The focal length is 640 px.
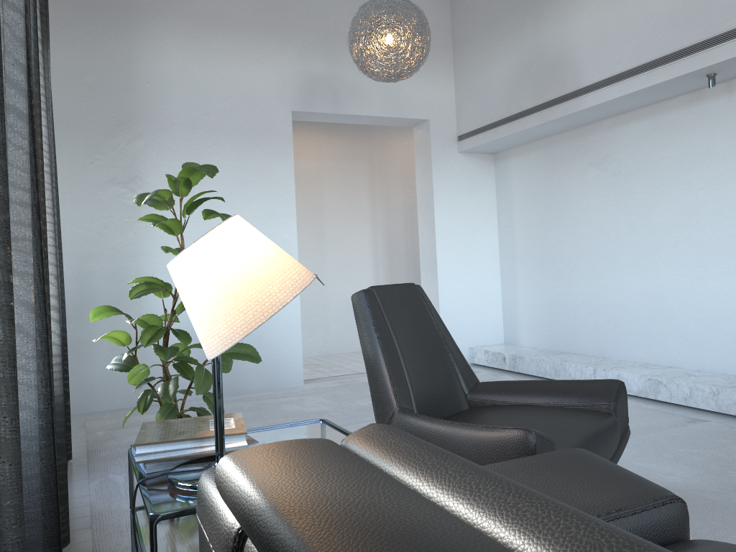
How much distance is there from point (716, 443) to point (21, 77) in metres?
3.12

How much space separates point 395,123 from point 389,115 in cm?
28

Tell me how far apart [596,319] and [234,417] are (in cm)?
363

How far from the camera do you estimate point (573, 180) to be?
4937mm

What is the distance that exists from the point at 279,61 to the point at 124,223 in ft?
5.71

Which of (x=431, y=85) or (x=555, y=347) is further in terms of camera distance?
(x=431, y=85)

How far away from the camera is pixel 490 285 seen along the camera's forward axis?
18.9 ft

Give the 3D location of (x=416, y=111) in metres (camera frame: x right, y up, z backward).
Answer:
(0.42, 1.21, -5.54)

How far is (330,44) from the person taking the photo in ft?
17.2

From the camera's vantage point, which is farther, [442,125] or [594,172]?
[442,125]

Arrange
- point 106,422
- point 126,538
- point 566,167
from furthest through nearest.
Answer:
point 566,167 → point 106,422 → point 126,538

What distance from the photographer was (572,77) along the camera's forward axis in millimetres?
4367

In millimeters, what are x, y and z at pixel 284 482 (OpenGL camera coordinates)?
(-105, -293, -805)

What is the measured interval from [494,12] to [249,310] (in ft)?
14.7

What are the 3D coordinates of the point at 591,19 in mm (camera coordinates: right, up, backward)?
(1473, 1522, -4190)

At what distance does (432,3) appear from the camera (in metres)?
5.66

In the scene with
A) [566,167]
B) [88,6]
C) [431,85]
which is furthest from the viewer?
[431,85]

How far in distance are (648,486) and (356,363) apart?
191 inches

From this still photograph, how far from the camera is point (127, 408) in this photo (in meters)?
4.42

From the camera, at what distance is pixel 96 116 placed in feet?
14.6

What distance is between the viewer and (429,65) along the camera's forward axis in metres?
5.61

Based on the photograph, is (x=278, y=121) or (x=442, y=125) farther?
(x=442, y=125)

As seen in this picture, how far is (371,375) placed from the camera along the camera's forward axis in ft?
7.05
